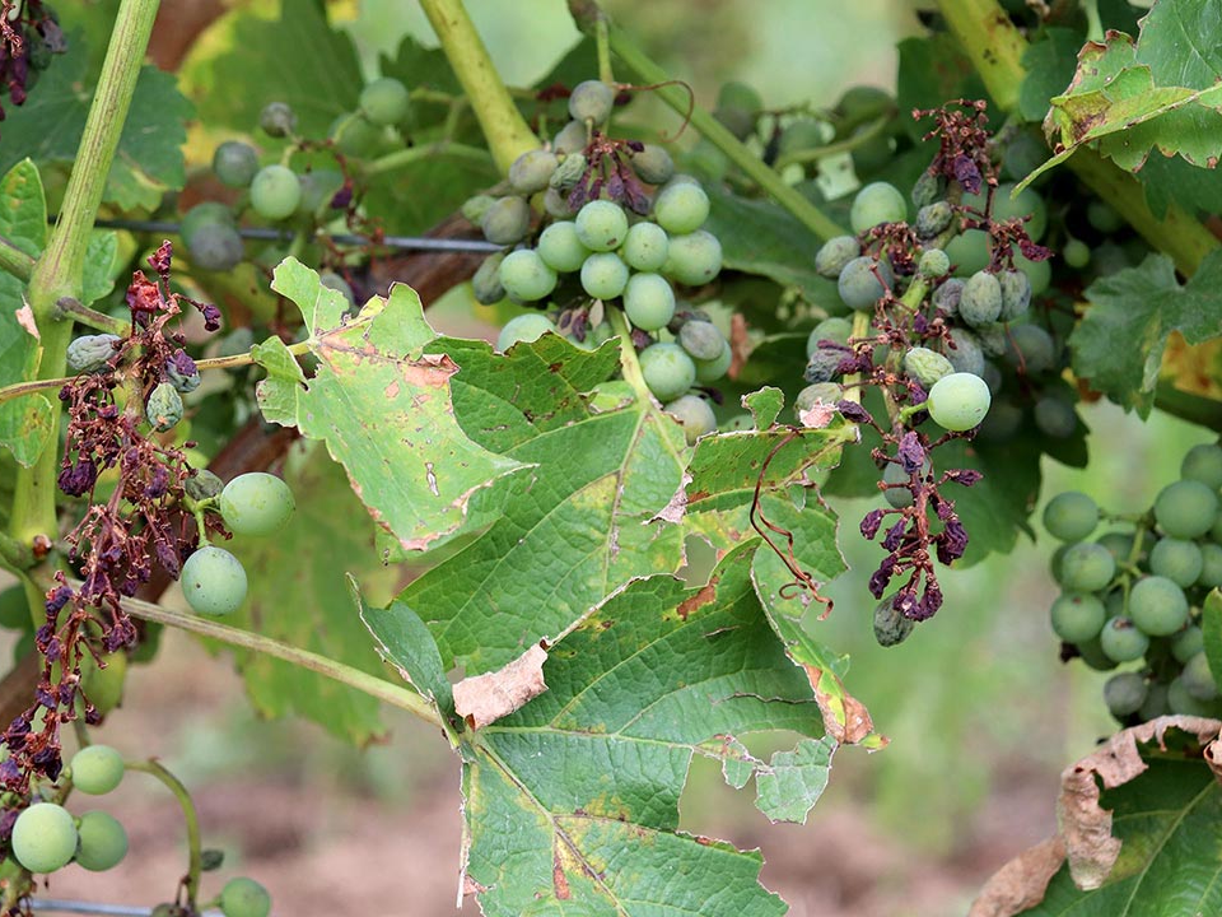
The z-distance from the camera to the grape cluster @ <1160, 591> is 70.1 centimetres.
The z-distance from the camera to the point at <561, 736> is 62.5 centimetres.
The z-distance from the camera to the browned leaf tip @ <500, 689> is 60.9 centimetres.
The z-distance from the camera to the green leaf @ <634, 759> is 62.3 centimetres.
